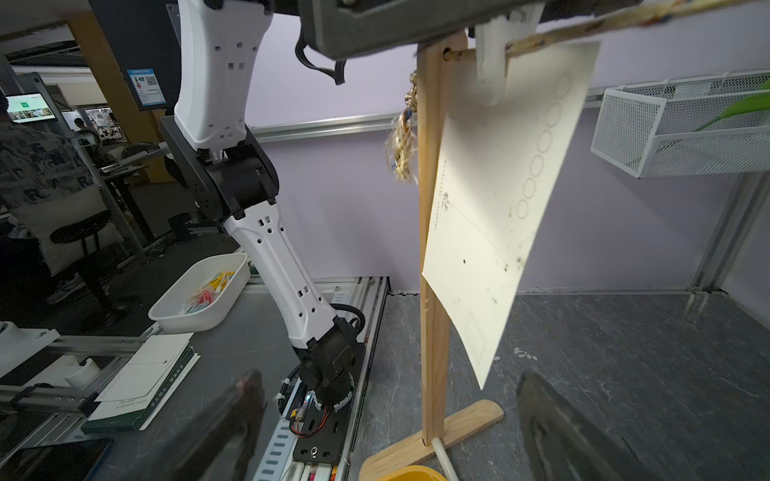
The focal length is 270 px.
Tell me which way, left or right, the TCP should go for the white rod located at x=439, y=449. Right
by how far is the white rod located at x=439, y=449 above or below the gripper axis in the wrist cam image 12.4 in down
I need the approach-axis distance from the fingertips to the white rod located at x=439, y=449. About 5.6 in
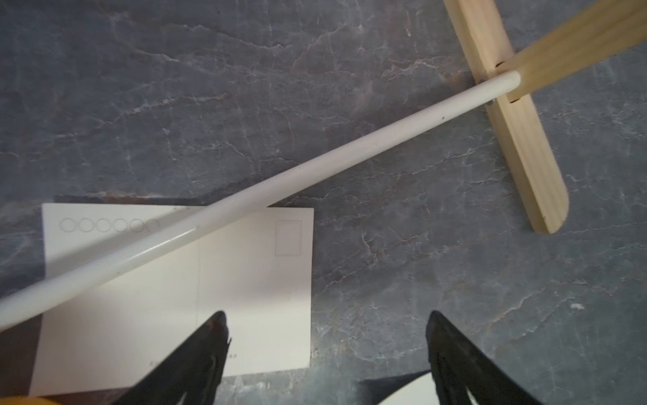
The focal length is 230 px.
Tell me which way, left or right, the TCP should go for the white rod. Left
I need the approach-axis distance from the fingertips to the white rod. About 0.6 in
